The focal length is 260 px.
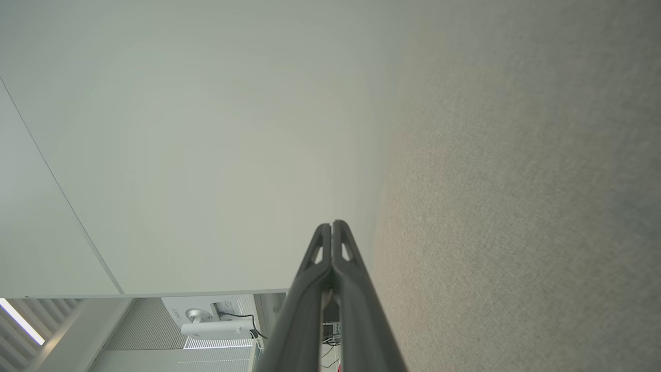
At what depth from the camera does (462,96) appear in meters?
0.19

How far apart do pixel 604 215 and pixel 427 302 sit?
18.1 centimetres

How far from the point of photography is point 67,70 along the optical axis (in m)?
0.55

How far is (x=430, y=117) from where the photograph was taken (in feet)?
0.79

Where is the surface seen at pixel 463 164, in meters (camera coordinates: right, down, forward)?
(0.099, -0.032, 0.186)

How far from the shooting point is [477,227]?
0.563 ft

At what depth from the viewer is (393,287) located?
1.129 feet

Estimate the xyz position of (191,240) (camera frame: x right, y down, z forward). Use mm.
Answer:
(-459, 109, 838)

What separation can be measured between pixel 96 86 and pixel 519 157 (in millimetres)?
826

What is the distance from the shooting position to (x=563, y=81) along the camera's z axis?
0.359 ft

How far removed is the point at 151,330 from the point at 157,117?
2.35 meters

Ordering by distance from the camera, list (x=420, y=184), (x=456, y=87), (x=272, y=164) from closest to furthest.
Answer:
(x=456, y=87), (x=420, y=184), (x=272, y=164)

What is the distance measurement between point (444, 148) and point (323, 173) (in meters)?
0.56

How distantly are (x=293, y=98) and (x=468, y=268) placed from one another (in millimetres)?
593

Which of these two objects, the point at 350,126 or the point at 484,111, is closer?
the point at 484,111

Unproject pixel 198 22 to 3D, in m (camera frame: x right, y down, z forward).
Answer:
(-0.291, -0.409, 0.547)

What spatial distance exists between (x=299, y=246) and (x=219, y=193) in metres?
0.32

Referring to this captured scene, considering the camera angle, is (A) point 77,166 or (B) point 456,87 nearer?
(B) point 456,87

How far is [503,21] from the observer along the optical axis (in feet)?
0.47

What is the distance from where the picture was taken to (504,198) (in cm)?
14.7

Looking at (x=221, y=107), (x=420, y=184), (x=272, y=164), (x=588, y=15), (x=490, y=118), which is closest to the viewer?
(x=588, y=15)

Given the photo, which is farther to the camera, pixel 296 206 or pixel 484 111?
pixel 296 206

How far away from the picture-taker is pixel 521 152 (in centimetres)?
13.4
